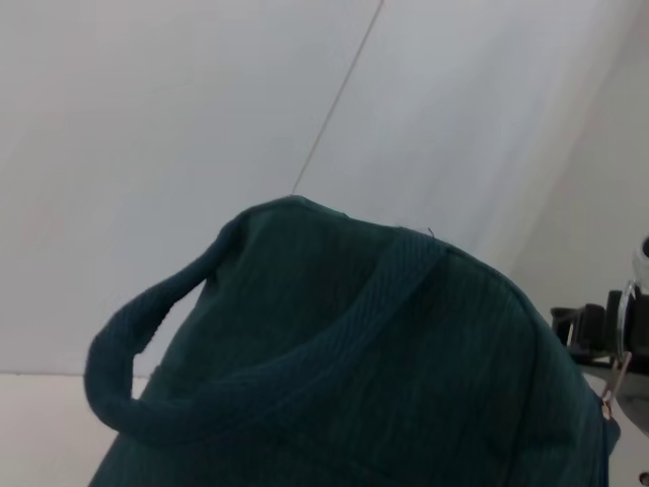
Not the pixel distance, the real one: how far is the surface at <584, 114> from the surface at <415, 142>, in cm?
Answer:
approximately 79.9 centimeters
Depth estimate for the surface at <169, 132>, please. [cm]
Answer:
approximately 49.0 centimeters
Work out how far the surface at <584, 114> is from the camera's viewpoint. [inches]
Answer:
approximately 56.5 inches
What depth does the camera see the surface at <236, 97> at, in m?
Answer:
approximately 0.532 meters
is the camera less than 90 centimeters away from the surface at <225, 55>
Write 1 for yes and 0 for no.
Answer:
1
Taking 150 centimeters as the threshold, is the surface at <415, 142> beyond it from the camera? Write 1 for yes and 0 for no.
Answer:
0
